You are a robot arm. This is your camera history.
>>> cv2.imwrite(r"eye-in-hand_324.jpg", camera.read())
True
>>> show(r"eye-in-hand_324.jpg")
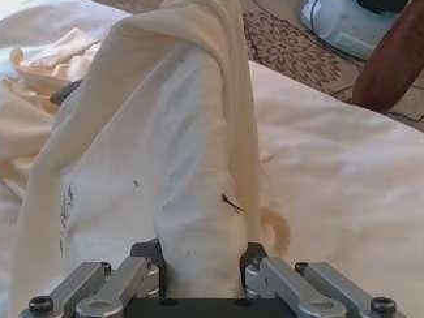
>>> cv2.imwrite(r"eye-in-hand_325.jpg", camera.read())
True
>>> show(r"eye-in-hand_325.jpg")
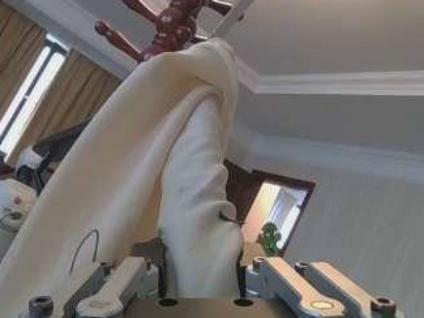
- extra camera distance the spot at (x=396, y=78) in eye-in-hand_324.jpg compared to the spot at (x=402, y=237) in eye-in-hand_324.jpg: 295 mm
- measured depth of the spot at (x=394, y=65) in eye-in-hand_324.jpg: 975 mm
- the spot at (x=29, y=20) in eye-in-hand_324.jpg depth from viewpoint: 739 mm
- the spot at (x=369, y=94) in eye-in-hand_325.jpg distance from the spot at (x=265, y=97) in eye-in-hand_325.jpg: 1156 mm
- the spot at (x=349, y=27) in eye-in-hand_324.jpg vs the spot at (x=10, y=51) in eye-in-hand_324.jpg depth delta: 1726 mm
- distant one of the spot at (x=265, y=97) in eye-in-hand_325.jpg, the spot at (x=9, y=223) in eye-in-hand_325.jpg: The spot at (x=265, y=97) in eye-in-hand_325.jpg
